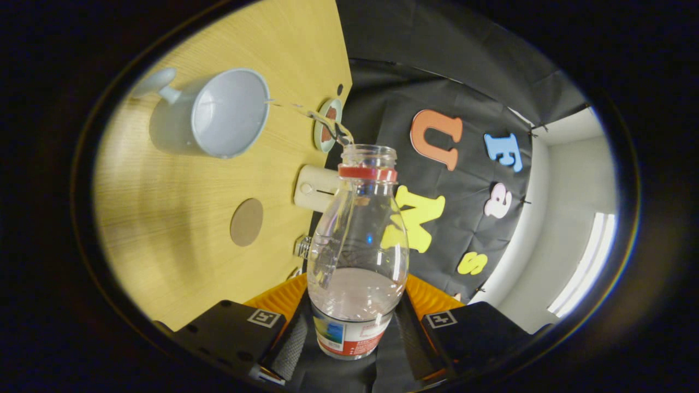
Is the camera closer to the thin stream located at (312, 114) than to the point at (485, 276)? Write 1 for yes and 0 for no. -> 1
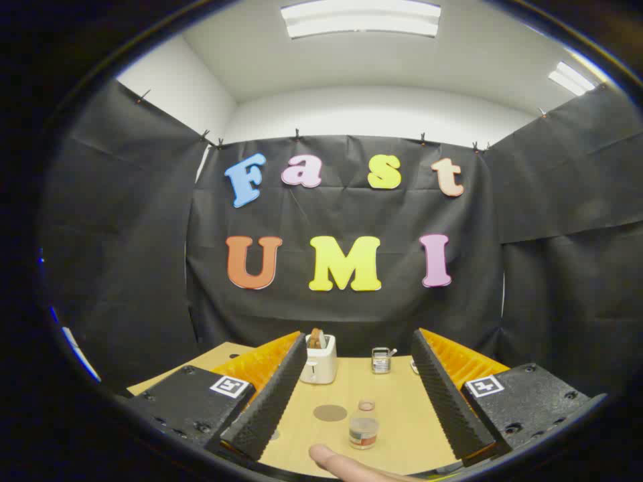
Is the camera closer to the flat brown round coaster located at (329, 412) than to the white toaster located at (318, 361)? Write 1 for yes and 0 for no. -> 1
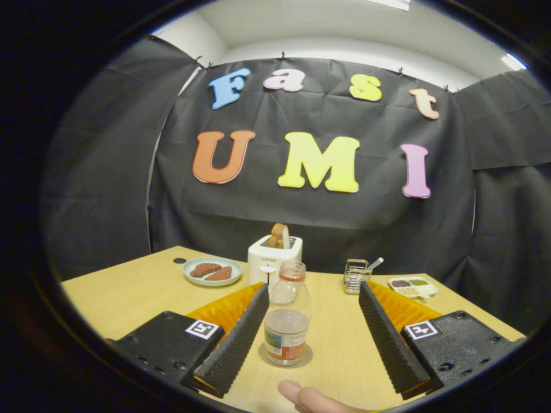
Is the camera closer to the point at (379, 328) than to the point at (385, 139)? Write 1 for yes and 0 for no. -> 1
